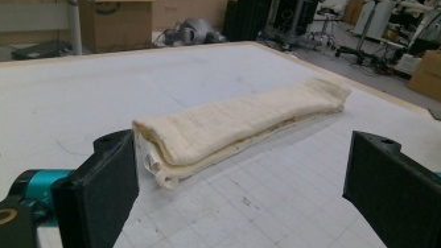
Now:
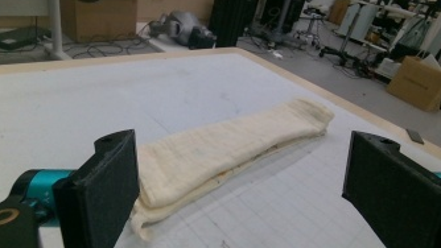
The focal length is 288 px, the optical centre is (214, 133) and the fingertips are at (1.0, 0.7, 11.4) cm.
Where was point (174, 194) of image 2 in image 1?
[195, 154]
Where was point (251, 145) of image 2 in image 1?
[268, 115]
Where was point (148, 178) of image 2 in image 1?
[170, 140]
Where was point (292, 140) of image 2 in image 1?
[309, 114]
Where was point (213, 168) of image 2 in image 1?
[232, 133]
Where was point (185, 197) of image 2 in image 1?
[206, 159]
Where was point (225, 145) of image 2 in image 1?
[242, 116]
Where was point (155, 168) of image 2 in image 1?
[176, 134]
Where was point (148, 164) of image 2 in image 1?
[170, 130]
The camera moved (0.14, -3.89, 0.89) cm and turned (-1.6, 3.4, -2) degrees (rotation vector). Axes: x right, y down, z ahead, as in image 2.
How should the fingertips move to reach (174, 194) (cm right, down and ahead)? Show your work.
Match in image 1: (195, 154)
Lens distortion: small
With the camera's turn undone = (195, 154) rotated by (1.6, -3.4, 2) degrees = (177, 145)
Shift in y = 145 − 194 = -49 px
Pixels from centre = 145 − 133 = 12 px
Depth = (focal length × move down − pixels from centre × move ahead) ÷ shift = (288 × (-3.89) − 12 × 0.89) ÷ (-49) = (-1120.32 − 10.68) ÷ (-49) = -1131 ÷ (-49) = 23.1 cm
Right of the camera = (x − centre x) × depth ÷ focal length = (174 − 214) × 23.1 ÷ 288 = -3.2 cm
Down from the camera = (y − centre y) × depth ÷ focal length = (194 − 133) × 23.1 ÷ 288 = 4.9 cm
From the fingertips = (right, down, depth) − fingertips = (-3.2, 4.9, 23.1) − (1.0, 0.7, 11.4) = (-4.2, 4.2, 11.7) cm
Between the fingers? no
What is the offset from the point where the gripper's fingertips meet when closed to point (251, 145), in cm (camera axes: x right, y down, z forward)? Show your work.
Match in image 1: (268, 115)
Lens distortion: small
With the camera's turn undone = (268, 115) rotated by (1.6, -3.4, 2) degrees = (251, 109)
Shift in y = 109 − 145 = -36 px
Pixels from centre = 109 − 133 = -24 px
Depth = (focal length × move down − pixels from centre × move ahead) ÷ shift = (288 × (-3.89) − (-24) × 0.89) ÷ (-36) = (-1120.32 − (-21.36)) ÷ (-36) = -1098.96 ÷ (-36) = 30.5 cm
Right of the camera = (x − centre x) × depth ÷ focal length = (251 − 214) × 30.5 ÷ 288 = 3.9 cm
Down from the camera = (y − centre y) × depth ÷ focal length = (145 − 133) × 30.5 ÷ 288 = 1.3 cm
From the fingertips = (right, down, depth) − fingertips = (3.9, 1.3, 30.5) − (1.0, 0.7, 11.4) = (2.9, 0.6, 19.1) cm
Between the fingers? no
